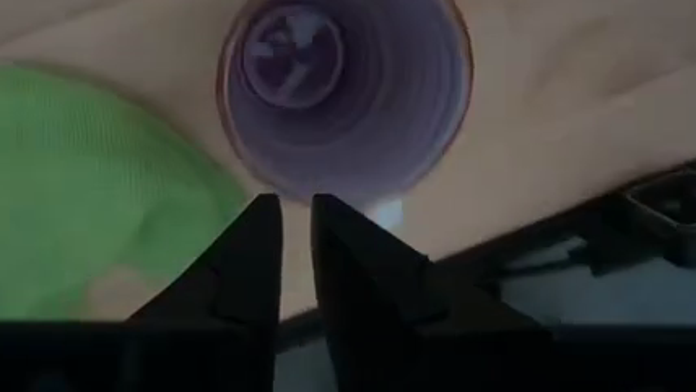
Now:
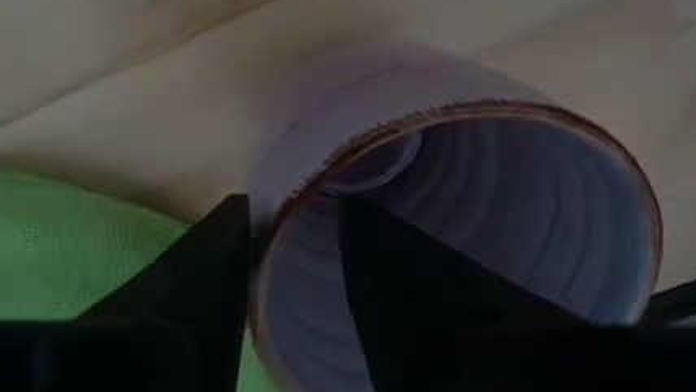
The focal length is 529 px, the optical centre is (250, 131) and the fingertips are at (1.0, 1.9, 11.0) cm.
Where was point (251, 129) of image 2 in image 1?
[213, 53]
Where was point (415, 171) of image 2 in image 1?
[341, 90]
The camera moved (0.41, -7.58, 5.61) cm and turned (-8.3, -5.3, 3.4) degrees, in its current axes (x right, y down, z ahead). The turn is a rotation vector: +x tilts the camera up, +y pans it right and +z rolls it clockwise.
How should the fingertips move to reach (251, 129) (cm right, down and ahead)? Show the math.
In image 1: (213, 53)
Lens distortion: small
With the camera's turn undone = (213, 53) rotated by (8.3, 5.3, -3.4) degrees = (255, -26)
Shift in y = -26 - 129 = -155 px
Pixels from centre = -26 - 131 = -157 px
Depth = (focal length * move down - pixels from centre * move ahead) / shift = (529 * (-7.58) - (-157) * 5.61) / (-155) = (-4009.82 - (-880.77)) / (-155) = -3129.05 / (-155) = 20.2 cm
Right of the camera = (x - centre x) * depth / focal length = (251 - 250) * 20.2 / 529 = 0.0 cm
Down from the camera = (y - centre y) * depth / focal length = (129 - 131) * 20.2 / 529 = -0.1 cm
From the fingertips = (right, down, depth) - fingertips = (0.0, -0.1, 20.2) - (1.0, 1.9, 11.0) = (-1.0, -2.0, 9.2) cm
Would the fingertips close on that exact spot? no
